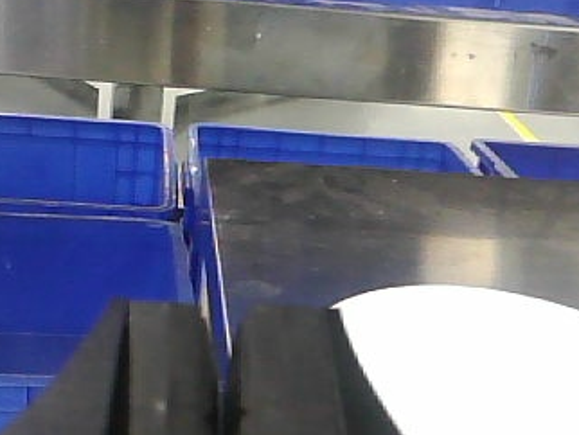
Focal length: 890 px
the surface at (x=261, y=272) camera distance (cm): 43
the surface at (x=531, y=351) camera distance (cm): 39
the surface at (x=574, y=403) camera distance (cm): 37
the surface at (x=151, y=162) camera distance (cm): 122
